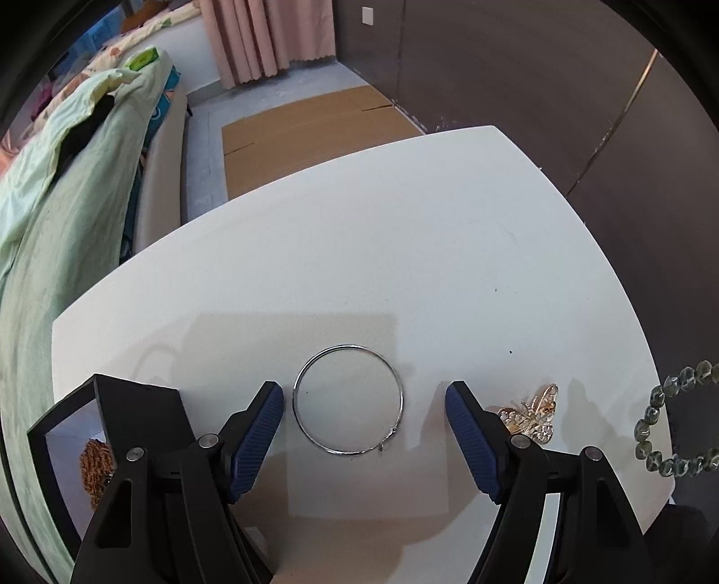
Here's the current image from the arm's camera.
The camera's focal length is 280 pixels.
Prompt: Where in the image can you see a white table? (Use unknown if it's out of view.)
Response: (x=360, y=252)

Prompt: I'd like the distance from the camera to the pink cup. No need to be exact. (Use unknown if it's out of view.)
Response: unknown

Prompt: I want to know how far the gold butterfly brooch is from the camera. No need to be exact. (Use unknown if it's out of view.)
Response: 4 inches from the camera.

